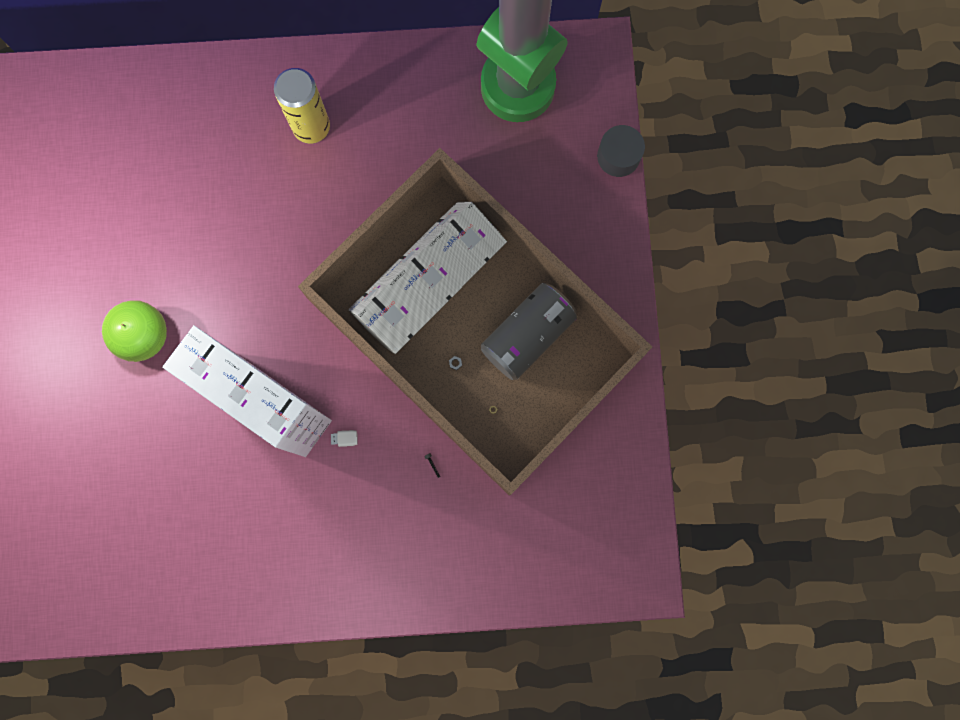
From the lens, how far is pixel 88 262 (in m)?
1.370

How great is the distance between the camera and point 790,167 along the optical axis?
2.088m

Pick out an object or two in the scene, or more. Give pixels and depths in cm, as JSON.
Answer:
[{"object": "cylinder", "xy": [620, 150], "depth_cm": 135.6}]

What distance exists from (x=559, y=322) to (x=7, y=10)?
107.6 cm

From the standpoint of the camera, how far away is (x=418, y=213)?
137.9 cm

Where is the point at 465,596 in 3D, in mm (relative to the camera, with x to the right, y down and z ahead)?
(-19, 307, 1305)

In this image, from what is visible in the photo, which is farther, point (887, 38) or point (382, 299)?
point (887, 38)

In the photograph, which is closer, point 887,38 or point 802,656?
point 802,656

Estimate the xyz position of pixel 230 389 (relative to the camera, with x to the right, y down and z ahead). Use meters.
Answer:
(-0.283, 0.033, 1.139)

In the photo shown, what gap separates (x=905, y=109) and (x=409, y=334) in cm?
137.2

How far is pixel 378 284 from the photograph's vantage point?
1.312 m

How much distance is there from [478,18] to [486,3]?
0.053m

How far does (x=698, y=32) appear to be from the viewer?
2.132 metres

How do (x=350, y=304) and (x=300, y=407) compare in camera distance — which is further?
(x=350, y=304)

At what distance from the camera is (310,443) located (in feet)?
4.269

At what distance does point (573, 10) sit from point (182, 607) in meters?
1.177

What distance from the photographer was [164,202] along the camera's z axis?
4.538 feet

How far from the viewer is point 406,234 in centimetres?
137.4
